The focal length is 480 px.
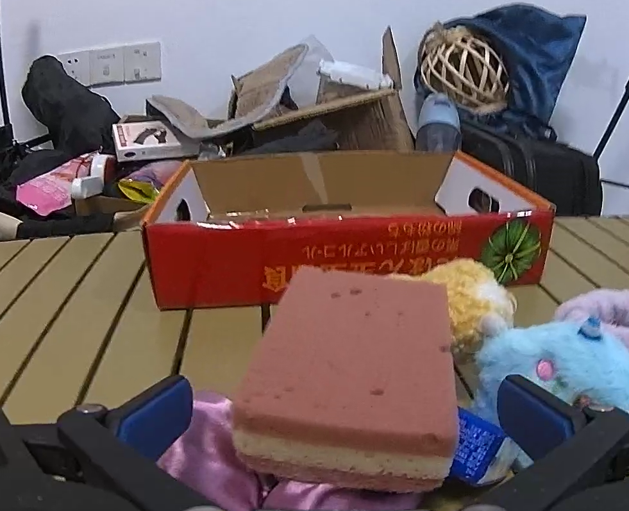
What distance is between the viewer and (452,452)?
13.2cm

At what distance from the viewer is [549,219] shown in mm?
366

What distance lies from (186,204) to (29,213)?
33.7 cm

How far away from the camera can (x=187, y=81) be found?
1.013m

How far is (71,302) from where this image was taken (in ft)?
1.251

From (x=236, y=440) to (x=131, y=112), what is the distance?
104.2cm

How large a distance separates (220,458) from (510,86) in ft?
3.134

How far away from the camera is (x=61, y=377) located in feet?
0.931

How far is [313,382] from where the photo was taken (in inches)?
5.91

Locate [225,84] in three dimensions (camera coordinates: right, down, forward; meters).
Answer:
(-0.205, -0.387, 1.026)

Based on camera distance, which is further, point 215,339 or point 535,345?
point 215,339

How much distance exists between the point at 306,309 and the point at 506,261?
248 mm

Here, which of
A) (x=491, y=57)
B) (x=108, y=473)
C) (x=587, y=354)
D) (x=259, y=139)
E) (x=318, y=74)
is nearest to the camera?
(x=108, y=473)

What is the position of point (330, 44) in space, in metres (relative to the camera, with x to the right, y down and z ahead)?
(0.031, -0.477, 1.011)

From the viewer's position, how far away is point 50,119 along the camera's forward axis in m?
0.884

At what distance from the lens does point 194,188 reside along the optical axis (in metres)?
0.531

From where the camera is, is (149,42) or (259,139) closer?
(259,139)
